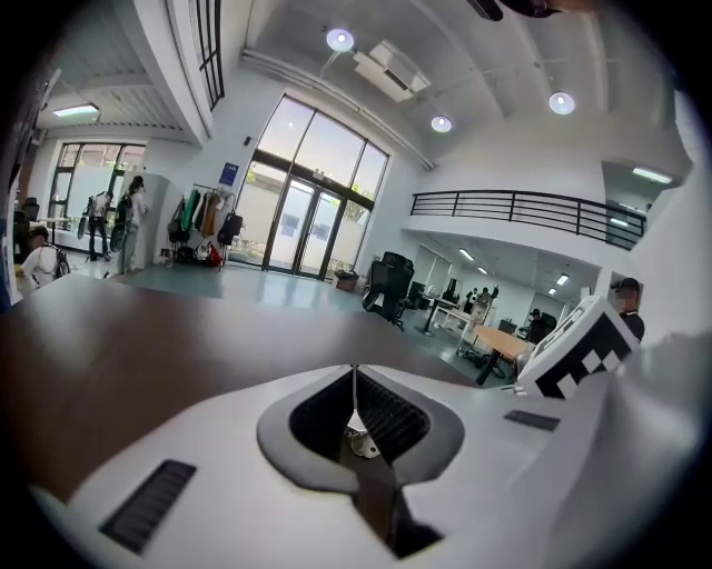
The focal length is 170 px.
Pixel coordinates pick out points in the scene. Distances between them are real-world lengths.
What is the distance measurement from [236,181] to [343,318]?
148.89 inches

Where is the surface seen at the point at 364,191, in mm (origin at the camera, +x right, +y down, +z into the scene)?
(309, -2678, 4530)

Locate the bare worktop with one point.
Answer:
(135, 346)

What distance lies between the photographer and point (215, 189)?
2404mm

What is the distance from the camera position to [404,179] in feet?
15.571

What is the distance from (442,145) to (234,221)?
6.299 metres

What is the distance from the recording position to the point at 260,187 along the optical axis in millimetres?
3181

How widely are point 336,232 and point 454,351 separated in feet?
13.090

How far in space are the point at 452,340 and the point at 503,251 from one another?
2.681 metres

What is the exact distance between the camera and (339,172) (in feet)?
13.106

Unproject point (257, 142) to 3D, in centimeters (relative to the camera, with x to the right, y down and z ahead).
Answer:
(-201.5, -295.7, 261.3)

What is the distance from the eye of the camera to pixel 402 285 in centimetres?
208.0

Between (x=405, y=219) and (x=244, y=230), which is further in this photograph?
(x=405, y=219)

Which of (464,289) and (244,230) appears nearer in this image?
(244,230)

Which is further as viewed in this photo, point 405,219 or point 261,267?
point 405,219

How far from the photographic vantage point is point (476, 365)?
245.3 centimetres

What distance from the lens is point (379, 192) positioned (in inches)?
180.99

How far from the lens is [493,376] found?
7.161ft
